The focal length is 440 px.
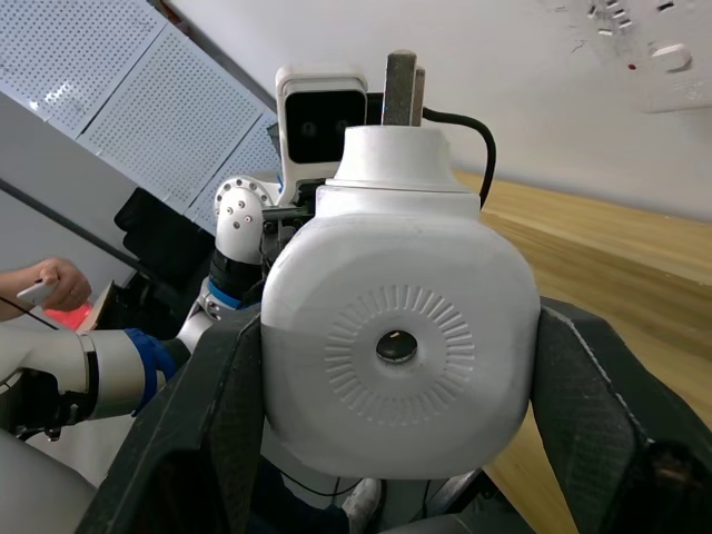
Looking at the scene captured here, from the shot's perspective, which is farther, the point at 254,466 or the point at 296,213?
the point at 296,213

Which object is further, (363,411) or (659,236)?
(659,236)

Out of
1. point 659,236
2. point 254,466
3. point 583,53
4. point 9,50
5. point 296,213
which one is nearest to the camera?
point 254,466

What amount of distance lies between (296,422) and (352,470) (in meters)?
0.016

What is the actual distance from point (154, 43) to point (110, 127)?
0.290 metres

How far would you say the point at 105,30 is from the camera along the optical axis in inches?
48.82

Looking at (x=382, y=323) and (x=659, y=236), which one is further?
(x=659, y=236)

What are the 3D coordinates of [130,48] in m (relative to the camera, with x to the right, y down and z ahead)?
(-0.671, -0.643, 1.274)

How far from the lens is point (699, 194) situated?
0.362 m

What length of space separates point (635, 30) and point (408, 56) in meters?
0.211

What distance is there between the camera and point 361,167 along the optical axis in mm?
96

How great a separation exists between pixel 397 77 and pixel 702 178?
1.191ft

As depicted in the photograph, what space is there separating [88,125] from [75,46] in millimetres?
220

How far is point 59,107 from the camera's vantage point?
1291 mm

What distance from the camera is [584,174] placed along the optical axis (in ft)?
1.523

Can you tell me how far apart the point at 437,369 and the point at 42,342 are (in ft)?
1.092

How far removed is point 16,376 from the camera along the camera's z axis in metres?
0.291

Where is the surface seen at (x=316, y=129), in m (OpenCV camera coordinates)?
(-0.021, -0.072, 0.230)

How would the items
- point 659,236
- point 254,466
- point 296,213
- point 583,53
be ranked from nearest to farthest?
point 254,466, point 296,213, point 583,53, point 659,236

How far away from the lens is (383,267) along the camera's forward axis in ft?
0.276

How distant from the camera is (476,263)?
85 mm

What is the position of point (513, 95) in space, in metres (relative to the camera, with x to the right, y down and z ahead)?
(0.160, -0.172, 0.438)

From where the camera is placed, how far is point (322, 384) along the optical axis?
88 millimetres
